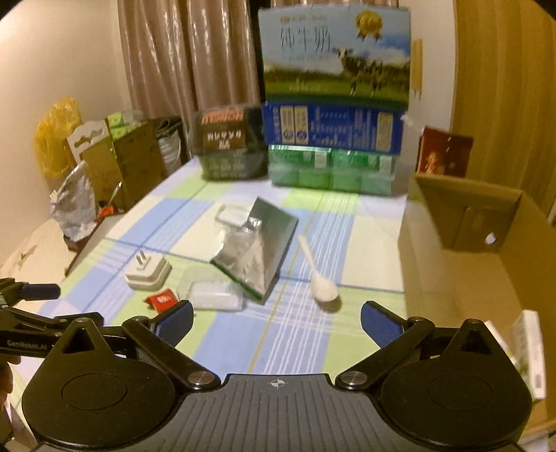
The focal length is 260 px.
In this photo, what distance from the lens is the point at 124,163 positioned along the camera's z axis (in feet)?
3.256

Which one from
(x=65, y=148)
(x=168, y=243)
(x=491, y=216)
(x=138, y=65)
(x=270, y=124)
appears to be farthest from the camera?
(x=138, y=65)

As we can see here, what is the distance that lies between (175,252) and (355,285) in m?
0.292

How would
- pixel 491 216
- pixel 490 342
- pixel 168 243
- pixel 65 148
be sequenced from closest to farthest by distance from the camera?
pixel 490 342 < pixel 491 216 < pixel 168 243 < pixel 65 148

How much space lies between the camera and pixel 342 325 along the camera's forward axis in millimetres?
291

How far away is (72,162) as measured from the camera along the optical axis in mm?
1041

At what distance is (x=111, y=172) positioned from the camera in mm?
985

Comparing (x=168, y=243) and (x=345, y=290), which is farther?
(x=168, y=243)

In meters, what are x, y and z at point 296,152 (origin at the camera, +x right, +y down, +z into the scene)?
(0.041, -0.175, 0.496)

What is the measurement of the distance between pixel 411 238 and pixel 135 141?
1222 mm

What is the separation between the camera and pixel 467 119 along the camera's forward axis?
479mm

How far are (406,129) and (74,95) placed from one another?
1.768 m

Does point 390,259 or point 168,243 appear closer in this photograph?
point 390,259

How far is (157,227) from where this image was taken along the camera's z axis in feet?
1.581

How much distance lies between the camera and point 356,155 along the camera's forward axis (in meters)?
0.461

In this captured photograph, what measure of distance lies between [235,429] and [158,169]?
1436 mm

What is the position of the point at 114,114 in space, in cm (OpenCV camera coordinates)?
(-86.0, -67.4, 108.0)

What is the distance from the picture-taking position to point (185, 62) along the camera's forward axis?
3.957 feet

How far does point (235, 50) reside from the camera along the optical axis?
1.146m

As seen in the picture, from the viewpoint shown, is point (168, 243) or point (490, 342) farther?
point (168, 243)

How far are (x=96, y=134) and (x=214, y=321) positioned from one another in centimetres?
141.5

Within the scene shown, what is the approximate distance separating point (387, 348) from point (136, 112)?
1.541 meters

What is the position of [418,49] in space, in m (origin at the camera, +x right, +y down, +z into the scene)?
(0.516, -0.691, 0.649)
